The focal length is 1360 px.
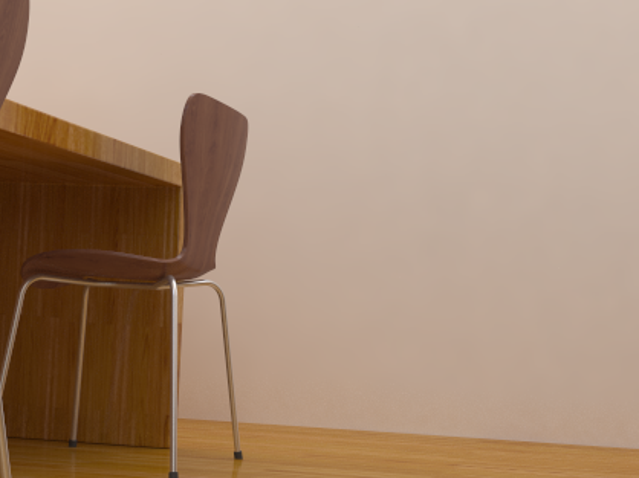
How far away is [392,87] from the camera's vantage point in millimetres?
3578

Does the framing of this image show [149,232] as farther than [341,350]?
No

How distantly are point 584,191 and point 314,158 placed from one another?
28.1 inches

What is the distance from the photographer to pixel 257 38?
367cm

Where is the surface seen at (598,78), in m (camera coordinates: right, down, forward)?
(0.71, -0.41, 3.46)

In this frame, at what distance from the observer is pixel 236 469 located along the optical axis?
2.55 meters

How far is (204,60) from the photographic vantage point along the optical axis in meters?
3.70

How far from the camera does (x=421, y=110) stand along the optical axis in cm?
356

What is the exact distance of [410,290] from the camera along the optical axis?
3.53m

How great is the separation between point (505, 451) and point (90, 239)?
42.5 inches

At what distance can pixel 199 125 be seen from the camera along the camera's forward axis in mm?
2431

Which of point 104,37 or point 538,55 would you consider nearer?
point 538,55

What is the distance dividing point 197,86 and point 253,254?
19.0 inches

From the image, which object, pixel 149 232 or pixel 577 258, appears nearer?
pixel 149 232

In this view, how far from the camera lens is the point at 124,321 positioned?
9.49ft

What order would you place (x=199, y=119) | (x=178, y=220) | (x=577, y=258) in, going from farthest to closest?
(x=577, y=258), (x=178, y=220), (x=199, y=119)

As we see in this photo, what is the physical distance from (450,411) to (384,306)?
32 cm

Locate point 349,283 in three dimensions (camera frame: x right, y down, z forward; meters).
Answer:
(0.08, 0.12, 3.57)

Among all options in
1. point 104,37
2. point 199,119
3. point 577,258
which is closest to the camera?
point 199,119

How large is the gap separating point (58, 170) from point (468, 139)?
1.26 m

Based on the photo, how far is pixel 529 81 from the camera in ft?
11.5

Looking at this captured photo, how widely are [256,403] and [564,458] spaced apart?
3.01 ft

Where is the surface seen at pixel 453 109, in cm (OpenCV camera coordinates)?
(35, -34, 354)
